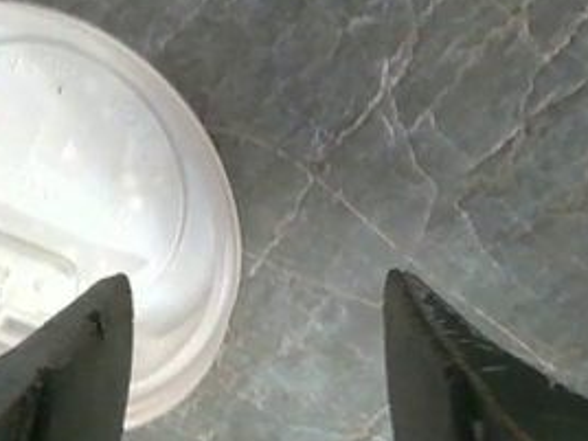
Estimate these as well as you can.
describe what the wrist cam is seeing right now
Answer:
A round, whitish plastic item that looks like a lid is at the left, cut off by the edge of the frame. It's over a dark grey, marble-look surface with pale veins. Two dark gripper fingers come in from the bottom, and the one on the left overlaps the round item in view.
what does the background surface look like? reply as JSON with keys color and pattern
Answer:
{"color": "grey", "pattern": "marble-like with pale veins"}
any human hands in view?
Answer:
No, no hands visible.
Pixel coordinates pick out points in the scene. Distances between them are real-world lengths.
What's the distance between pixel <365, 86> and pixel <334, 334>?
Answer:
5.5 centimetres
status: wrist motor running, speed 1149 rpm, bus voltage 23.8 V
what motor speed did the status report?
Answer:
The reported motor speed is 1149 rpm.
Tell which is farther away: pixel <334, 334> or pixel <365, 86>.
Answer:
pixel <334, 334>
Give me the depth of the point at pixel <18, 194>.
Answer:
17.2 centimetres
